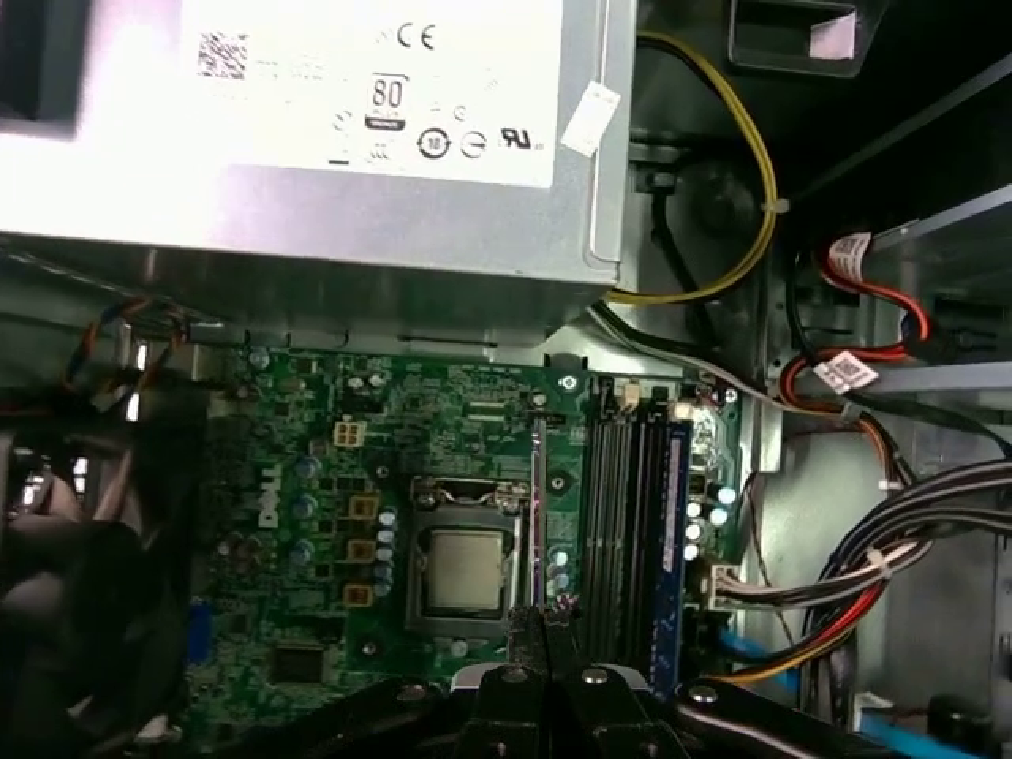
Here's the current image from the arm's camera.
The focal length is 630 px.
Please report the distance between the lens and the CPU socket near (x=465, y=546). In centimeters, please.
It's roughly 26.3 centimeters from the lens.
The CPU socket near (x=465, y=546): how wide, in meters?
0.044 meters wide.
